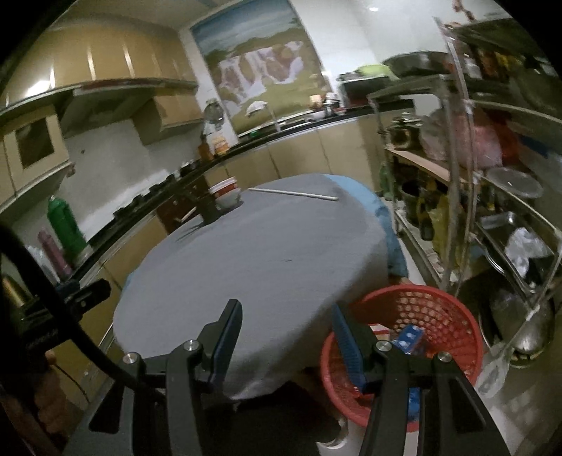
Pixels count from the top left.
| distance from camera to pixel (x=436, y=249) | 28.7 in. |
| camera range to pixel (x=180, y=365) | 2.6 in. |
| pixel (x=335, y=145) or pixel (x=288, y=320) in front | Pixel (x=288, y=320). |
